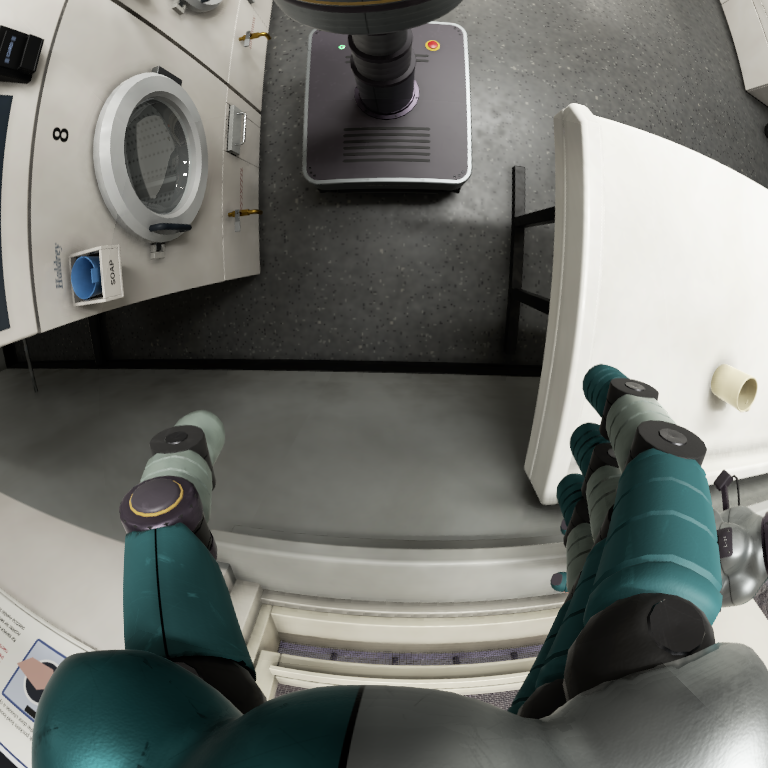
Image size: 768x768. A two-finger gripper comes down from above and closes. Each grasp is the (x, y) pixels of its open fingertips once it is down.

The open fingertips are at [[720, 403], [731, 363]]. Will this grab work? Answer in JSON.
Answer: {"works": false, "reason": "slips"}

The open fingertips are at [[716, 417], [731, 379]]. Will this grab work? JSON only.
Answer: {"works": false, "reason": "finger_hits_object"}

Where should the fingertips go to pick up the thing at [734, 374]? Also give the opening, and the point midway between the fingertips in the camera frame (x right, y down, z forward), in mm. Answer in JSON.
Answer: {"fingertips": [[725, 405], [739, 367]], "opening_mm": 88, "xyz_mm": [732, 6, 512]}

